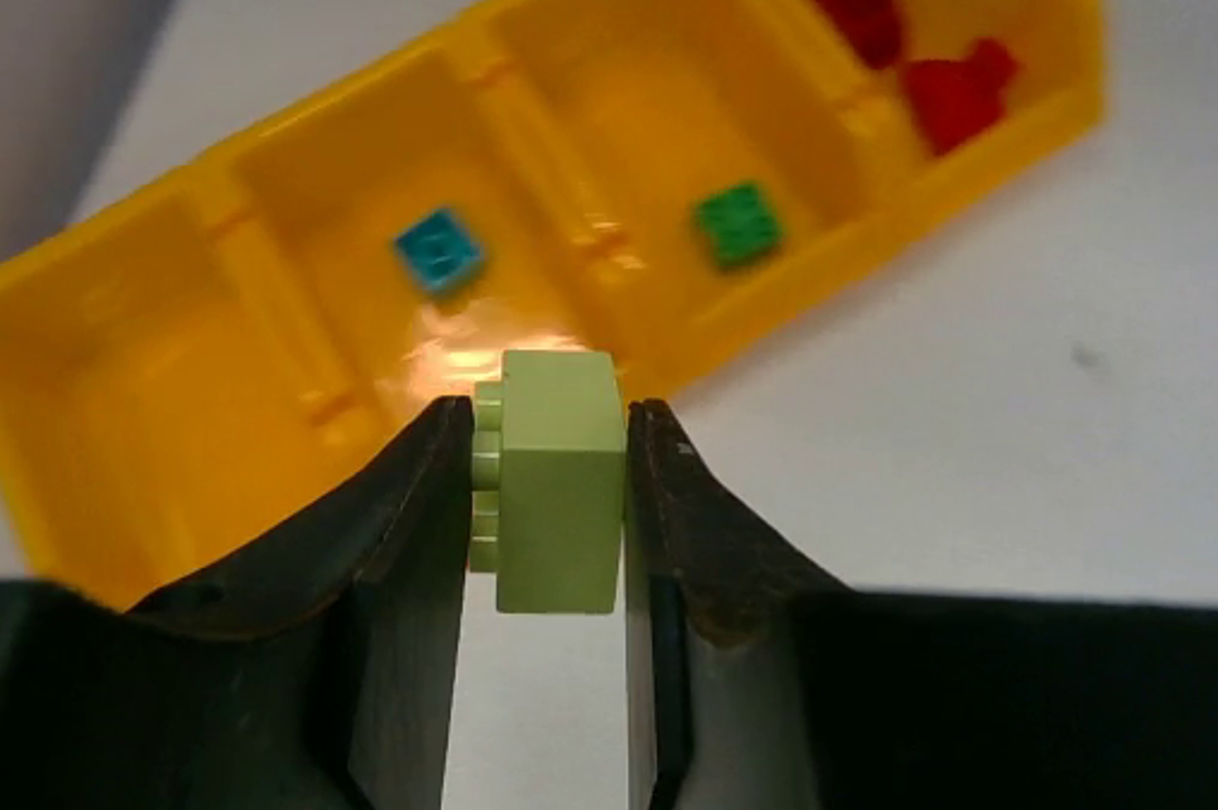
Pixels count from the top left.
- Suppose you skip the yellow-green brick at column 557, row 446 except when it is farther from the camera than the light blue brick at column 437, row 250. Do you skip the yellow-green brick at column 557, row 446? Answer in JSON.
- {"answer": "yes"}
- If y counts upward from the bottom of the image, does max(y of the light blue brick at column 437, row 250, y of the yellow-green brick at column 557, row 446) equal the y of the light blue brick at column 437, row 250? Answer in JSON.
- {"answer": "yes"}
- In a y-up frame laid over the photo, is the y component of the offset vector from the yellow-green brick at column 557, row 446 toward the light blue brick at column 437, row 250 negative or positive? Answer in JSON.
- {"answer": "positive"}
- Comparing closeness to the camera, which of these claims is accurate: the light blue brick at column 437, row 250 is nearer or the yellow-green brick at column 557, row 446 is nearer? Answer in JSON.
- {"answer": "the yellow-green brick is nearer"}
